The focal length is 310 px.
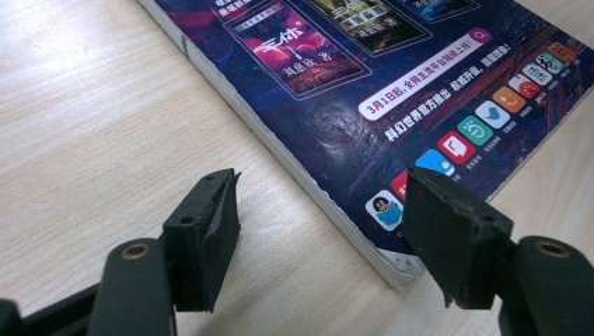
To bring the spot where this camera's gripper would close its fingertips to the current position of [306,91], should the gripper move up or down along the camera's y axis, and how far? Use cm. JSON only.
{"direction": "up", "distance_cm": 4.0}

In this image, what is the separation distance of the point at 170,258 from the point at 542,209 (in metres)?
0.146

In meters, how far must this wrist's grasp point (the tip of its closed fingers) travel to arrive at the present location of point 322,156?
0.012

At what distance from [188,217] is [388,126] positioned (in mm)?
91

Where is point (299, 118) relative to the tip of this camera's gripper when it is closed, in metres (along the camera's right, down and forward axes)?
(-0.009, -0.028, 0.010)

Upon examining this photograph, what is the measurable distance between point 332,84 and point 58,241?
0.119m

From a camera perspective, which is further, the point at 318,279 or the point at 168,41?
the point at 168,41

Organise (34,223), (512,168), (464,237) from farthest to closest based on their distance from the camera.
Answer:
(512,168), (34,223), (464,237)

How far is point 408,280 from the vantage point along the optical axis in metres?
0.091

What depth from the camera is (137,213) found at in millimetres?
109

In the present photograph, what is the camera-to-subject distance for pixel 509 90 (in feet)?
0.477

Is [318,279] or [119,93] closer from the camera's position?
[318,279]

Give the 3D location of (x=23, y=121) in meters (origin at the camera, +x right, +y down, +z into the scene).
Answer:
(-0.109, -0.019, 0.120)

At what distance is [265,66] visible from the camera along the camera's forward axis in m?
0.135

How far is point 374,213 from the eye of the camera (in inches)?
4.22

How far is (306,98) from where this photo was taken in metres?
0.129

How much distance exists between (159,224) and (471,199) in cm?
9.8

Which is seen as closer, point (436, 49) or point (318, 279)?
point (318, 279)

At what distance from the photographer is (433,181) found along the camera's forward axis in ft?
0.265

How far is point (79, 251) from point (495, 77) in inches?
7.51

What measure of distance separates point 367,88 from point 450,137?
0.134ft

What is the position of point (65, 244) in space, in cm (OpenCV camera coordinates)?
(-7.8, 2.5, 10.1)

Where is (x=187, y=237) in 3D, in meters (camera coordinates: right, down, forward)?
(-0.023, 0.014, 0.063)

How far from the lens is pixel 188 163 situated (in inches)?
4.75

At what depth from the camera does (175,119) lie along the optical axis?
12.9cm

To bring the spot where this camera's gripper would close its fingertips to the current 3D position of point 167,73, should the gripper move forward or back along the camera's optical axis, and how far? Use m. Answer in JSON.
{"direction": "forward", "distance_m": 0.027}

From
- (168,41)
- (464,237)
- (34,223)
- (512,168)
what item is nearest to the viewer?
(464,237)
